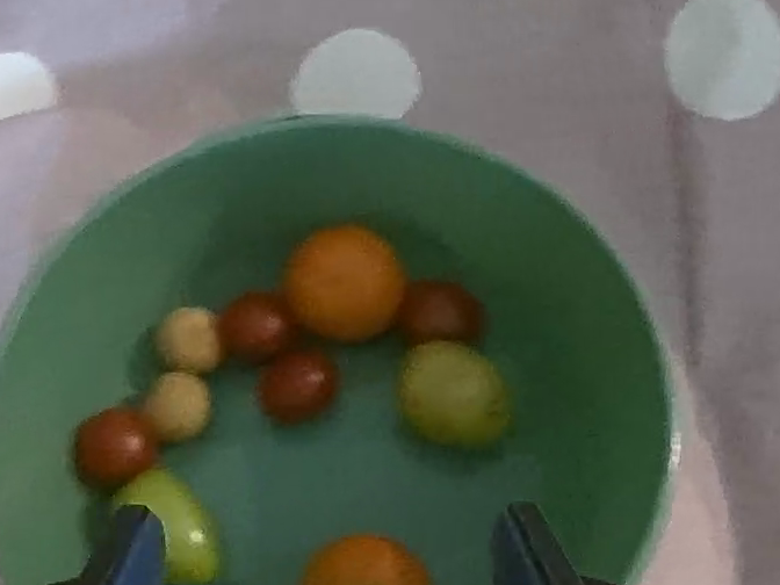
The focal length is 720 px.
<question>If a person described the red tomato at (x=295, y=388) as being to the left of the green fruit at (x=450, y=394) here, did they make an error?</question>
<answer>no</answer>
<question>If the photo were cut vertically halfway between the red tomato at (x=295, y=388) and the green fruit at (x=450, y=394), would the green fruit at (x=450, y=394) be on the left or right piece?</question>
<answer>right</answer>
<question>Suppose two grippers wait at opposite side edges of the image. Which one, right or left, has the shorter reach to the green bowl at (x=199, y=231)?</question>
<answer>left</answer>
